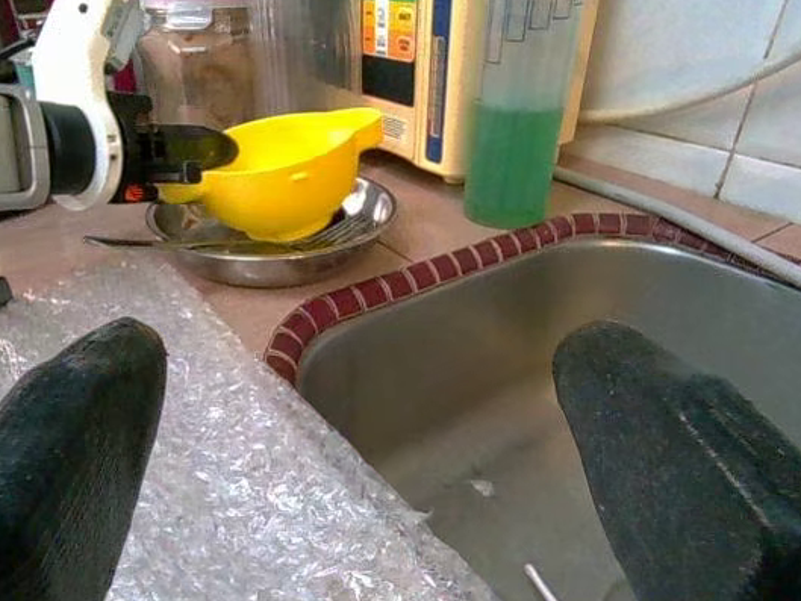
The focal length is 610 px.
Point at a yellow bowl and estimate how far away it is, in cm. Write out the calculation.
Location: (291, 174)
Edge pixels: (159, 191), (356, 171)
Size in the image = √((356 - 159)² + (191 - 171)²) = 198 px
Physical size ≈ 11.6 cm
Depth = focal length × physical size / size in the image = 610 × 11.6 / 198 = 35.7 cm
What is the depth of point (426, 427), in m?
0.431
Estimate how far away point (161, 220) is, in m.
0.393
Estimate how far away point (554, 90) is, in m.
0.381
